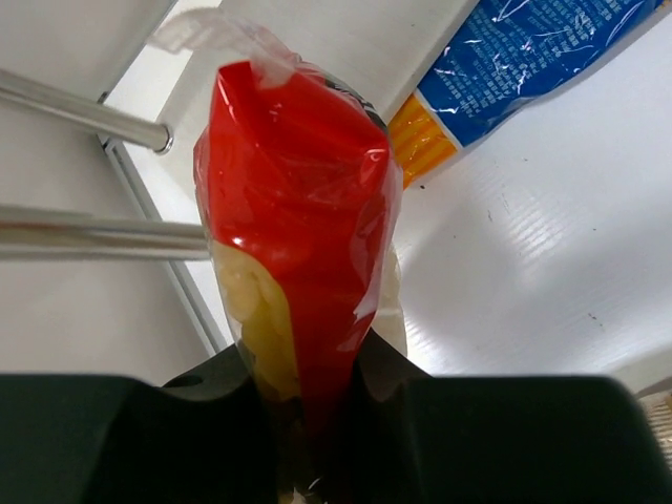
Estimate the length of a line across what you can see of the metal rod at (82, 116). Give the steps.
Real size ≈ 2.1 cm
Opposite edges: (79, 125), (88, 101)
Size in pixels = √((88 − 79)² + (125 − 101)²) = 26 px
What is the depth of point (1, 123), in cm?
47.7
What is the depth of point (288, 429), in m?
0.089
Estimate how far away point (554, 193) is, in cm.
30.5
